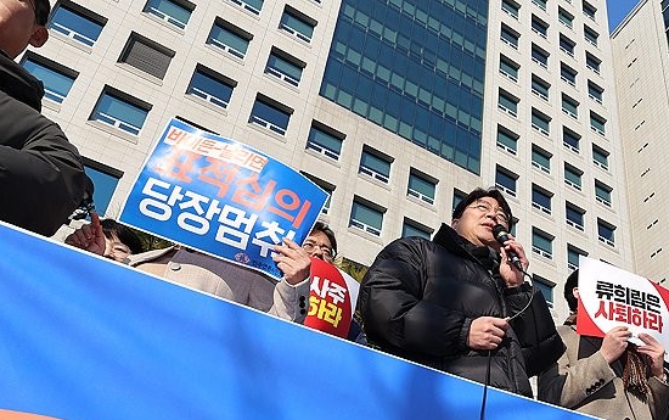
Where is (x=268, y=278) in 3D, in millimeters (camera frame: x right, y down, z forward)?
(-490, 558, 5196)

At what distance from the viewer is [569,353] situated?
3.77 m

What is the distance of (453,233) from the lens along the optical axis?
347cm

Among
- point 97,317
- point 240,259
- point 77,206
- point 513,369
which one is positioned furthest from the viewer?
point 240,259

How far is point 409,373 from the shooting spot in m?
2.09

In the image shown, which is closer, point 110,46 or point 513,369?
point 513,369

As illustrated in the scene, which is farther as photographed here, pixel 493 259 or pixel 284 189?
pixel 284 189

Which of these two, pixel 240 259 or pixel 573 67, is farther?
pixel 573 67

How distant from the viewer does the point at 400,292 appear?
3063 mm

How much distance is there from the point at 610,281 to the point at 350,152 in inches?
743

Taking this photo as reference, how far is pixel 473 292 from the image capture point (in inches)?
128

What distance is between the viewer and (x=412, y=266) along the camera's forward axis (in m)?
3.35

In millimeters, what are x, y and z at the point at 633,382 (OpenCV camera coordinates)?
(1606, 926, 3147)

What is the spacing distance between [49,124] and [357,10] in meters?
25.8

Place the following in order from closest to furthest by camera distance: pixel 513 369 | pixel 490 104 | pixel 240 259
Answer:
pixel 513 369 < pixel 240 259 < pixel 490 104

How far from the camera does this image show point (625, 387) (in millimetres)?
3112

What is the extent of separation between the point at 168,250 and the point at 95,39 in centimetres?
1723

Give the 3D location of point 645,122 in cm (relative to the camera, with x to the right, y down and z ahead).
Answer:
(1867, -529, 3650)

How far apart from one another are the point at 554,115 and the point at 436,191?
32.3 ft

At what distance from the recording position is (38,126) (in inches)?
84.5

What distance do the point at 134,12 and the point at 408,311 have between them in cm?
2062

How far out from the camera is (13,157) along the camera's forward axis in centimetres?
193

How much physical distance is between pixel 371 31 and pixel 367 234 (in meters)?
9.59
